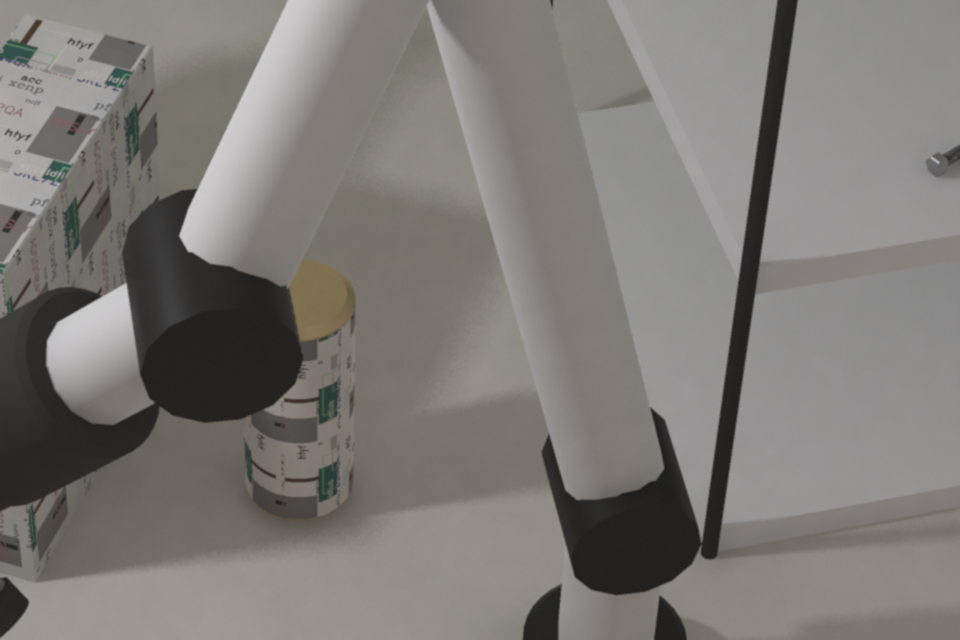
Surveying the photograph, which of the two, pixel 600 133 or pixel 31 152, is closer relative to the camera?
pixel 31 152

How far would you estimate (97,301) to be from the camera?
1.11 meters

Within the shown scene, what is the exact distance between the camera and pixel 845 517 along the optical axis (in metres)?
1.48

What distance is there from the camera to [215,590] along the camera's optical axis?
143.7 cm

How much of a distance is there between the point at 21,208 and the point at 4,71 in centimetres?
9.3

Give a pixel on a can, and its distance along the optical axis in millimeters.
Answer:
(314,413), 1412 millimeters

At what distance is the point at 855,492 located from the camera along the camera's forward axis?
1.48m

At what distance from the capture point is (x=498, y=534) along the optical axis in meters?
1.47

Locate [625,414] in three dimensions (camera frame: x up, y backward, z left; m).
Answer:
(-0.039, -1.248, -0.060)

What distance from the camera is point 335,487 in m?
1.46

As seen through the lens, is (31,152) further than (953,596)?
No

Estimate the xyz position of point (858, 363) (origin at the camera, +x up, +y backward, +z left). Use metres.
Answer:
(-0.022, -1.538, -0.194)

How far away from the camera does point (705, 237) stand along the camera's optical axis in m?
1.60

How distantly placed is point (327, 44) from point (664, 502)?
32.4 centimetres

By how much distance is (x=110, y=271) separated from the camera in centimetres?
142.4

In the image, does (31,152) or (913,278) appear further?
(913,278)

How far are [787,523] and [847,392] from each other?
92mm

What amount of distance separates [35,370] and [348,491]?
1.257 feet
